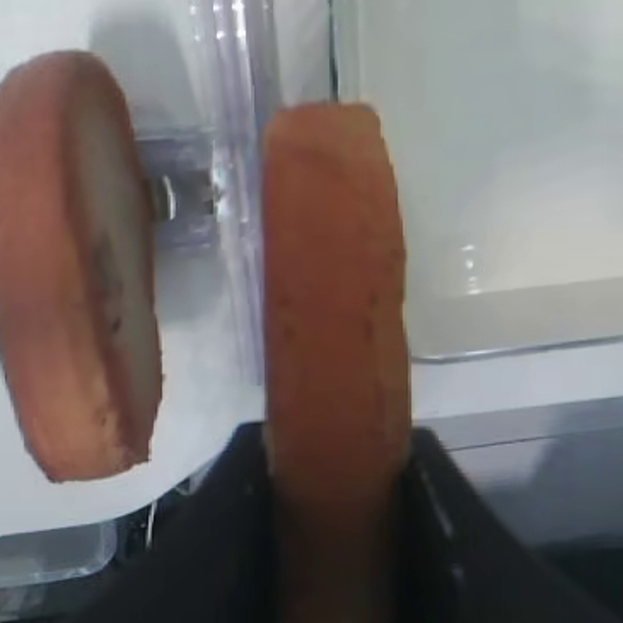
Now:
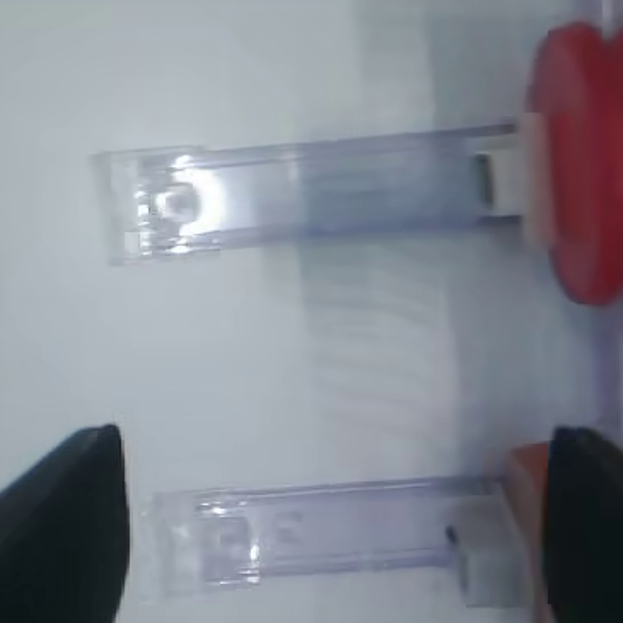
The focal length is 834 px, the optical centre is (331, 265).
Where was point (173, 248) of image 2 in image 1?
out of view
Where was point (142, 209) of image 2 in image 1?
out of view
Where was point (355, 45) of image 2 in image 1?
out of view
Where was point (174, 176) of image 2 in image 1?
out of view
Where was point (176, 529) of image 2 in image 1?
out of view
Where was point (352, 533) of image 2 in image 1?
out of view
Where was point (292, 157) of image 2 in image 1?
out of view
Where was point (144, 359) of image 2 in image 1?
out of view
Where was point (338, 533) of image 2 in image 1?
out of view
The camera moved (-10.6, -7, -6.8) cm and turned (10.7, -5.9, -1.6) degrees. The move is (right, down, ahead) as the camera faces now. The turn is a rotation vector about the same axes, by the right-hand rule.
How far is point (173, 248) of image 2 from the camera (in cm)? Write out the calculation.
Match in image 1: out of view, so can't triangulate
Estimated depth ≈ 29.6 cm
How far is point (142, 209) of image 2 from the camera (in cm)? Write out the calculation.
Match in image 1: out of view, so can't triangulate
Estimated depth ≈ 29.3 cm
